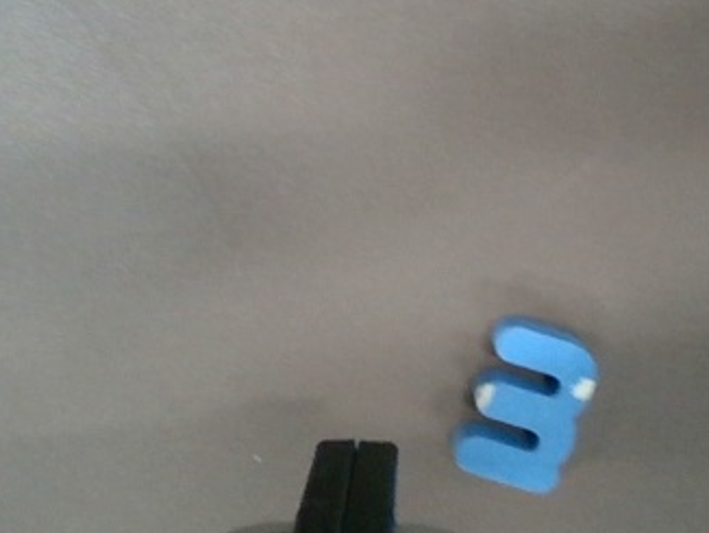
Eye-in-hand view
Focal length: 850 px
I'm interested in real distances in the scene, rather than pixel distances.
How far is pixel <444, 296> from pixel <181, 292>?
Looks like 5.9 centimetres.

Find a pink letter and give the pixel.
I can't find the pink letter in this picture.

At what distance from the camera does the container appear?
The camera can't see the container from here.

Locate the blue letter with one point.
<527, 407>

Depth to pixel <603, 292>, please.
18.5 centimetres or so.

